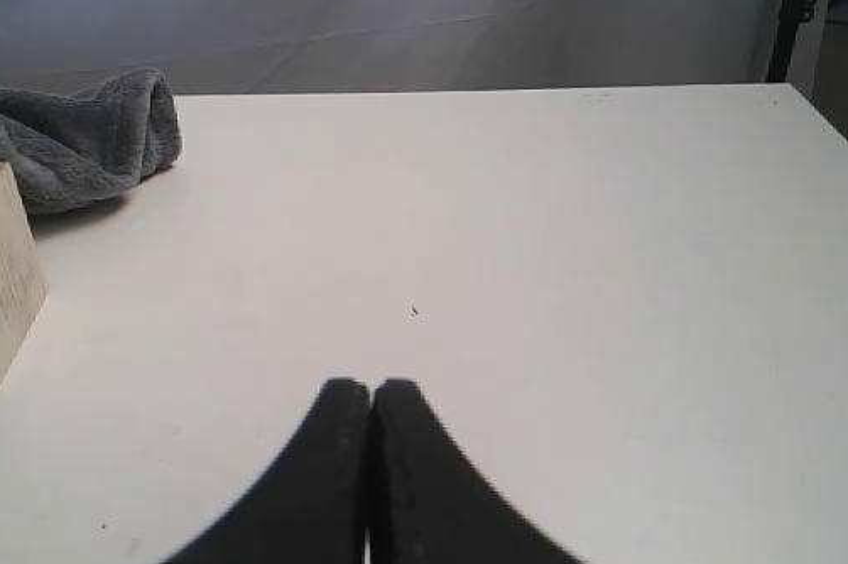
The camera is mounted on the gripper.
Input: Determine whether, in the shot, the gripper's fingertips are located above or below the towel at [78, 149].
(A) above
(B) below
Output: B
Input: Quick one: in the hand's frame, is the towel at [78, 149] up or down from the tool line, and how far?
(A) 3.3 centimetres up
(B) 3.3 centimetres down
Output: B
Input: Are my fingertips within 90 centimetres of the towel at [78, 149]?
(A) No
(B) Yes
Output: B
